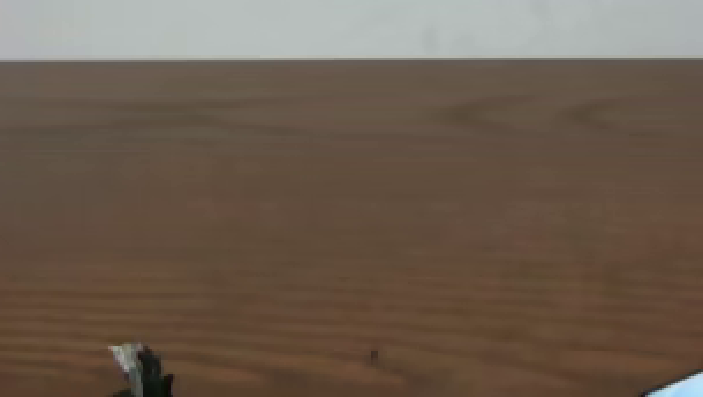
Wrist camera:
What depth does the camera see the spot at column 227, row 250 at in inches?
16.8

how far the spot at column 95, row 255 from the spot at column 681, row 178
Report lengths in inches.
13.3

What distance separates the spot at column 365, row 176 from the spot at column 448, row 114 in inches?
3.7

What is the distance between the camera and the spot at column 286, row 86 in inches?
23.6

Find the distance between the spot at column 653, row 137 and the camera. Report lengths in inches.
18.6

